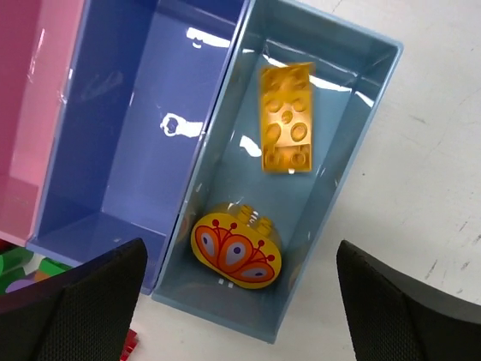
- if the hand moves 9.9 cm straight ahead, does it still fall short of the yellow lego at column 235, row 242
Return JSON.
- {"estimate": false}
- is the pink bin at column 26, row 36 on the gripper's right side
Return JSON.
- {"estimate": false}
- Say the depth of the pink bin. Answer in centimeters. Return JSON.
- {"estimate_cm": 22}
